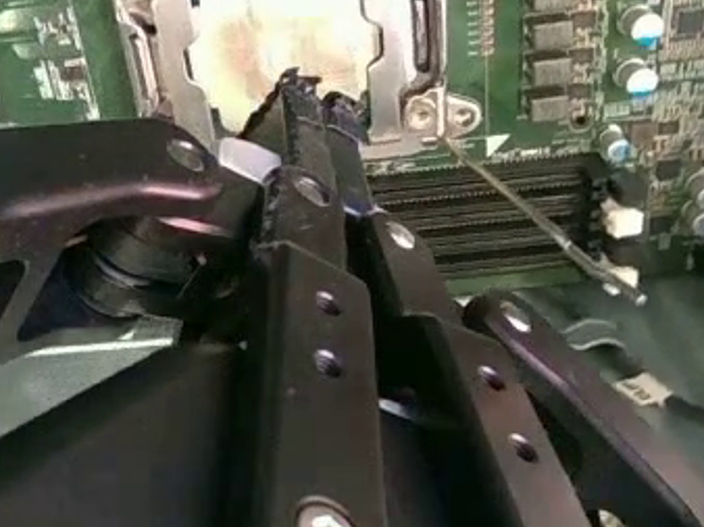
Based on this photo, what's the distance between the thin metal lever at (x=584, y=259) and point (x=65, y=521) in meters? Reply in plain English.
Answer:
Close to 0.205 m.
What is the distance between the camera and point (x=411, y=486) in meters? Reply in plain English.
Answer:
Depth: 0.085 m.
Is the distance from the camera to the thin metal lever at (x=584, y=259) smaller than the distance from the camera to the cpu cover at (x=421, y=38)?
Answer:
no
If you stretched a string from point (x=117, y=215) straight to the cpu cover at (x=421, y=38), how long would it be in meters? Reply in plain English.
Answer:
Around 0.133 m.
